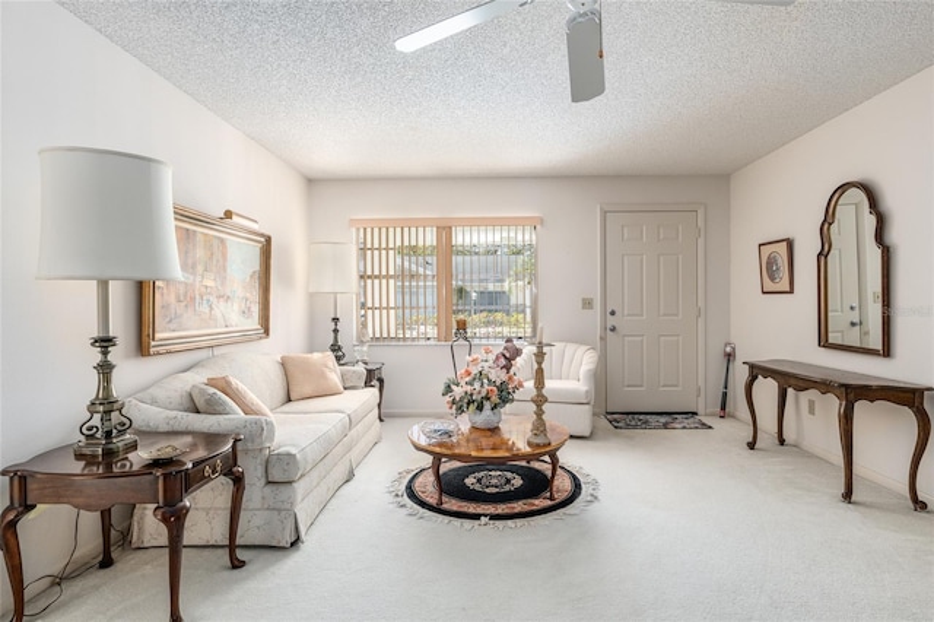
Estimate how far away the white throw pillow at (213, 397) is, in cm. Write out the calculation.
Opposite edges: (191, 386), (244, 414)
Physical size ≈ 30.4 cm
Size in pixels = √((244 - 191)² + (414 - 386)²) = 60 px
Focal length ≈ 480 px
Depth = focal length × physical size / size in pixels = 480 × 30.4 / 60 = 243.2 cm
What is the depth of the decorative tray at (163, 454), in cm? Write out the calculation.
Opposite edges: (144, 460), (187, 449)
Physical size ≈ 16.1 cm
Size in pixels = √((187 - 144)² + (460 - 449)²) = 44 px
Depth = focal length × physical size / size in pixels = 480 × 16.1 / 44 = 175.6 cm
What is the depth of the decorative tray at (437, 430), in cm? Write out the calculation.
Opposite edges: (420, 430), (459, 430)
Physical size ≈ 24.5 cm
Size in pixels = 459 - 420 = 39 px
Depth = focal length × physical size / size in pixels = 480 × 24.5 / 39 = 301.5 cm
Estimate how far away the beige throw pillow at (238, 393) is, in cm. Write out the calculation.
Opposite edges: (215, 376), (268, 417)
Physical size ≈ 36.3 cm
Size in pixels = √((268 - 215)² + (417 - 376)²) = 67 px
Depth = focal length × physical size / size in pixels = 480 × 36.3 / 67 = 260.1 cm
